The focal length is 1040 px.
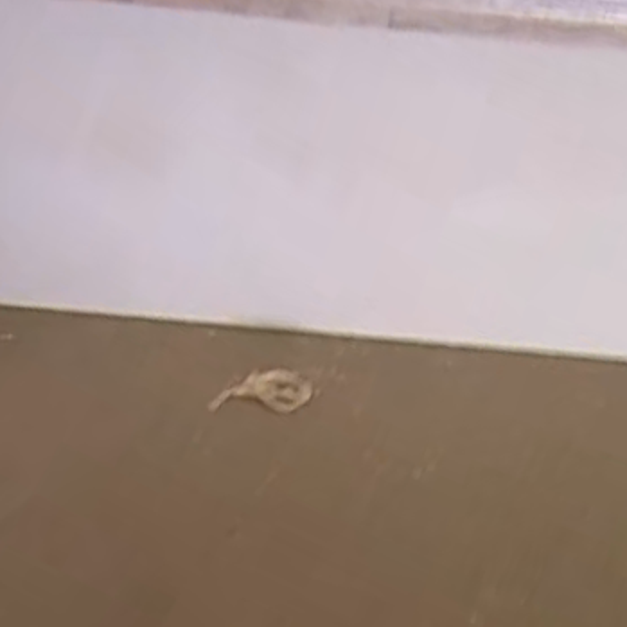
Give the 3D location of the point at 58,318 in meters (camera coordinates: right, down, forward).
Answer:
(-0.097, 0.003, 0.417)

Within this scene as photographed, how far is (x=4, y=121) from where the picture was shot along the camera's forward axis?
36.6 cm

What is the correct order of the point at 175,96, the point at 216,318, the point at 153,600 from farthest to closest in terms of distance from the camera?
the point at 216,318 → the point at 175,96 → the point at 153,600

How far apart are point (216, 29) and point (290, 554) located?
0.541ft

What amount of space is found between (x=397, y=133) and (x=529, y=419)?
112mm

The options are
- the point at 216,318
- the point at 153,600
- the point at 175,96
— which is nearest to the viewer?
the point at 153,600

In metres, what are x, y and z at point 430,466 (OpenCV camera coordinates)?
(0.041, 0.053, 0.357)

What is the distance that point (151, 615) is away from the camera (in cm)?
31.0

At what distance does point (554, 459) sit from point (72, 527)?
16.1cm

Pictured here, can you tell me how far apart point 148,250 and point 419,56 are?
0.124 meters

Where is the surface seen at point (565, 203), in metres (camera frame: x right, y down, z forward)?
(0.086, -0.038, 0.351)

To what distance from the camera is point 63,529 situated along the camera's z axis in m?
0.338

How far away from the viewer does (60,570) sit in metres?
0.325

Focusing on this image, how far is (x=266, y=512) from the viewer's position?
34.2 centimetres

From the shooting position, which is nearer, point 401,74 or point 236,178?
point 401,74

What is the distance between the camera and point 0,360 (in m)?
0.402

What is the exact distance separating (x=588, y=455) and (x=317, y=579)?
106 mm

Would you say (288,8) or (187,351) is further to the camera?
(187,351)

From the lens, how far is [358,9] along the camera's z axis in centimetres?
33.1

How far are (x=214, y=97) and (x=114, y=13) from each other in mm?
38

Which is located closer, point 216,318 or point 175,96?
point 175,96

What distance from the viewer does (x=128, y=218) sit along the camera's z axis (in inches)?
14.99

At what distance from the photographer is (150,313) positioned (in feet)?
1.333
